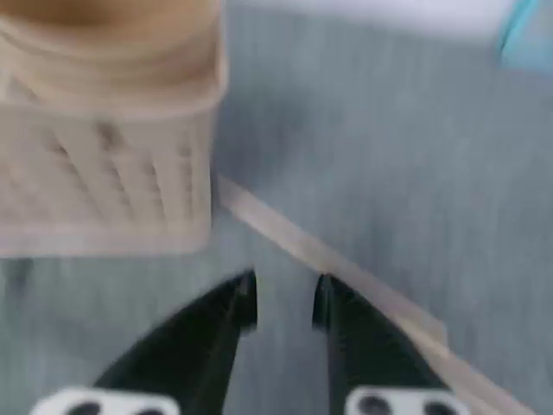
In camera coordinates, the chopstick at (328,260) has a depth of 10.8 in.
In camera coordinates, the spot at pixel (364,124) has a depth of 12.9 in.
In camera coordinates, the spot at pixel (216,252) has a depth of 10.4 in.
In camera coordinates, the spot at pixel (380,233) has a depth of 11.4 in.
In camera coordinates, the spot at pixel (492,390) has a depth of 10.4 in.
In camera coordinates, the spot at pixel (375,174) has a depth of 12.2 in.
